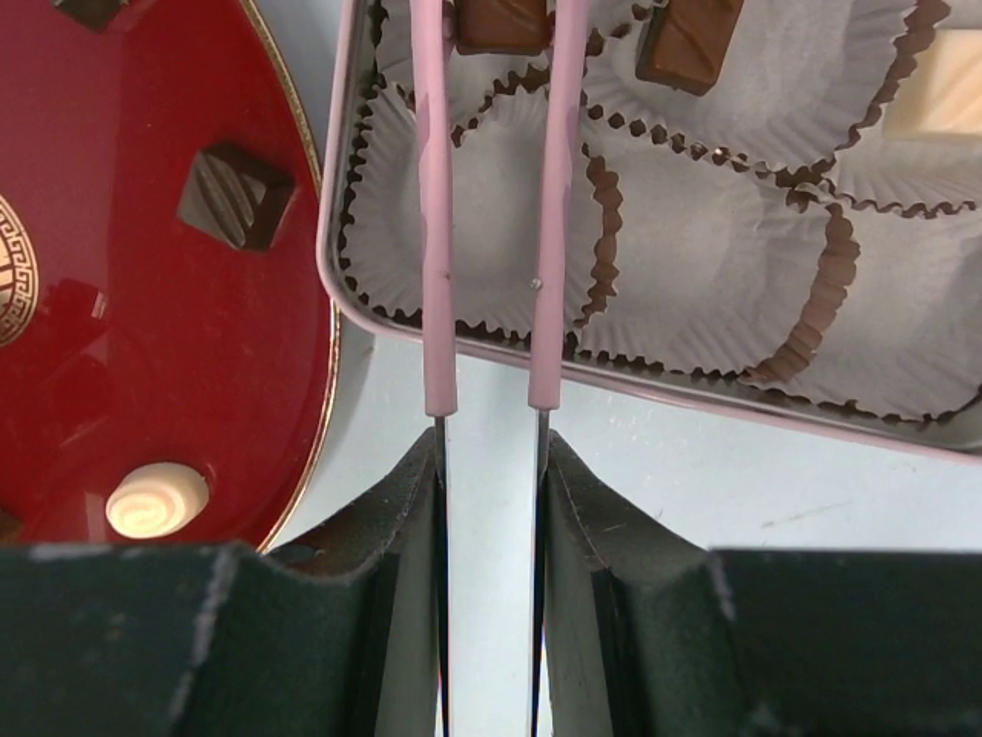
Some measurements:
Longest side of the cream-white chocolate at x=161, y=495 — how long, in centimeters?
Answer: 3.7
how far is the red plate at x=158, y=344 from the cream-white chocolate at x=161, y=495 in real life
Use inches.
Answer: 2.2
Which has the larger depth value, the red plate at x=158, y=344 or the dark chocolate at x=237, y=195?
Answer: red plate
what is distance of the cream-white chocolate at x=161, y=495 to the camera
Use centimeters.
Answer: 21.9
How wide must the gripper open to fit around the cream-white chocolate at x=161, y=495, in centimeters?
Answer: 2.6
